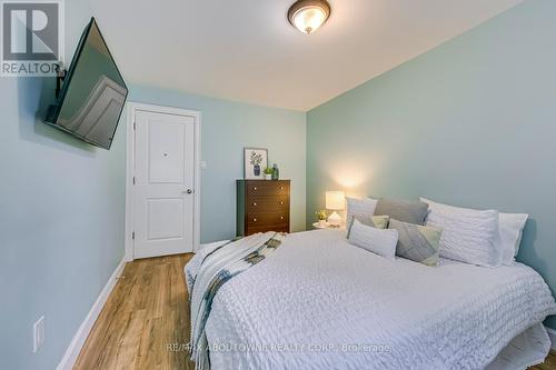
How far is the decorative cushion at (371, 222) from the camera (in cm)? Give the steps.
Edge pixels: (347, 226), (389, 217)
True span ~ 38.2 cm
Span in the image = sqrt((389 - 347)**2 + (226 - 217)**2) = 43 px
Focal length ~ 230 px
Depth = focal length * true span / span in the image = 230 * 38.2 / 43 = 204.3 cm
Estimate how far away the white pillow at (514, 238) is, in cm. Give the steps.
Edge pixels: (512, 213), (510, 263)
True span ~ 36.0 cm
Span in the image = sqrt((512 - 510)**2 + (263 - 213)**2) = 50 px
Depth = focal length * true span / span in the image = 230 * 36.0 / 50 = 165.6 cm
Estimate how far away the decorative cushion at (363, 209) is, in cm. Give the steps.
Edge pixels: (345, 202), (377, 202)
True span ~ 33.8 cm
Span in the image = 377 - 345 = 32 px
Depth = focal length * true span / span in the image = 230 * 33.8 / 32 = 242.9 cm
